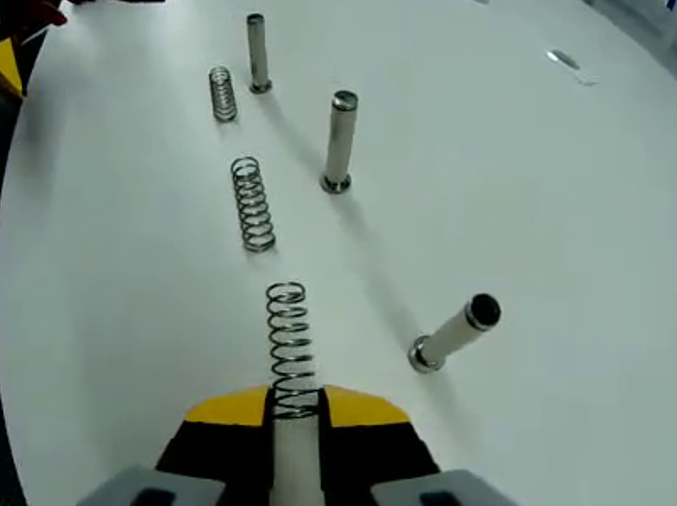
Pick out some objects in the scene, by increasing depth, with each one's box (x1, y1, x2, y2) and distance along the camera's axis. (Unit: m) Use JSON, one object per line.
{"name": "silver metal pin", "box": [409, 293, 501, 373], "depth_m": 0.130}
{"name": "silver metal pin", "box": [321, 91, 358, 194], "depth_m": 0.184}
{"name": "silver metal pin", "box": [246, 13, 272, 94], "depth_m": 0.240}

